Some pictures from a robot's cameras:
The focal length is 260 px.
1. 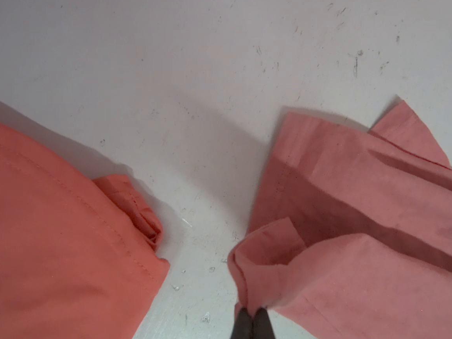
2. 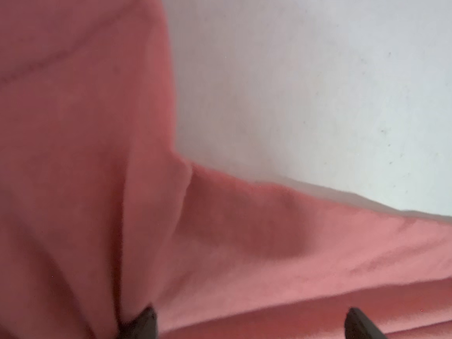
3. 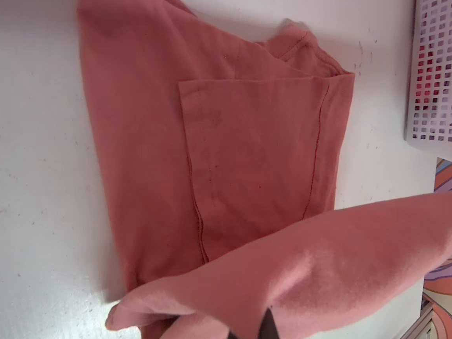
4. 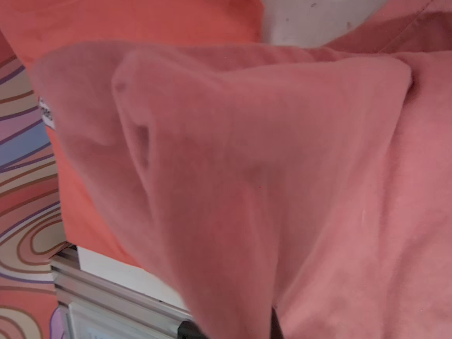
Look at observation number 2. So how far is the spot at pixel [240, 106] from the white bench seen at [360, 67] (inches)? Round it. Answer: 2 inches
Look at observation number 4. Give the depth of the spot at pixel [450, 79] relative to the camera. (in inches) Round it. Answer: 5 inches
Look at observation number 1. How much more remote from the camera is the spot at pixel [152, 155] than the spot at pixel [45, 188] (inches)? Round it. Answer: 1 inch
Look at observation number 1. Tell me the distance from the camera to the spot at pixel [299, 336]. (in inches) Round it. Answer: 7 inches
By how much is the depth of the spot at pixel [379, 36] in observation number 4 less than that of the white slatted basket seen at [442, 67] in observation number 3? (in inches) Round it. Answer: 7 inches
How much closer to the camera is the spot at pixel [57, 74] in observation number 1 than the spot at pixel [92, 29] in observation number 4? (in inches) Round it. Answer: 2 inches
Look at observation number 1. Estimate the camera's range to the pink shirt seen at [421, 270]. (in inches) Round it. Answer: 8 inches
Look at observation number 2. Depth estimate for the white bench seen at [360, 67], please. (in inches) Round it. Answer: 4 inches
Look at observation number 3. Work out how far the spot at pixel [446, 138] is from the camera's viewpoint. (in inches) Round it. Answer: 14 inches
